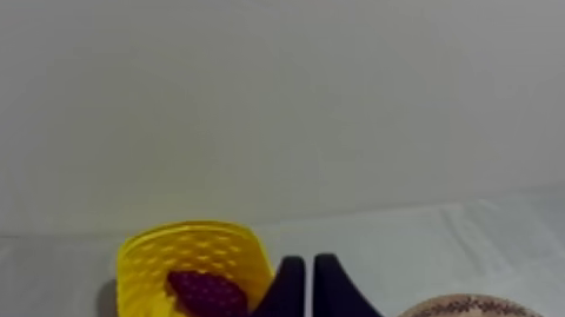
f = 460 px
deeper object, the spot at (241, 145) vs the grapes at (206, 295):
the spot at (241, 145)
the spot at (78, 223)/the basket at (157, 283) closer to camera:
the basket at (157, 283)
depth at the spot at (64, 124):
63.7 centimetres
